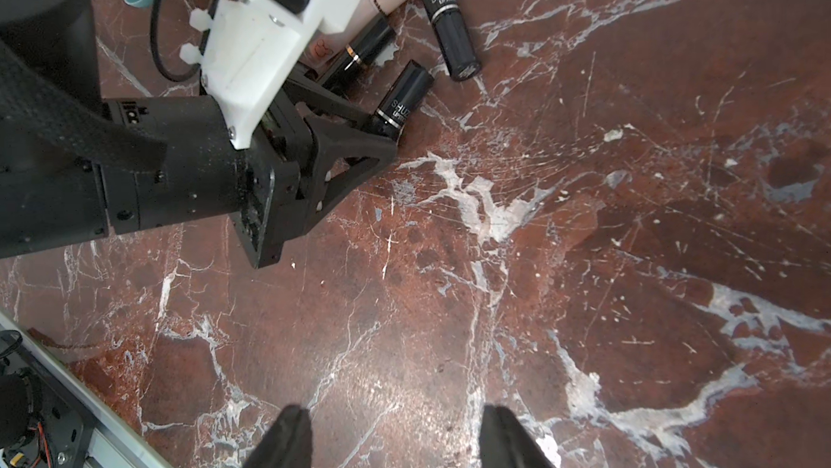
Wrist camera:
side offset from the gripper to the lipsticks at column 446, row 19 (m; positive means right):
0.031
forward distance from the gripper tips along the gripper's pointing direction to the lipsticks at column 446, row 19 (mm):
207
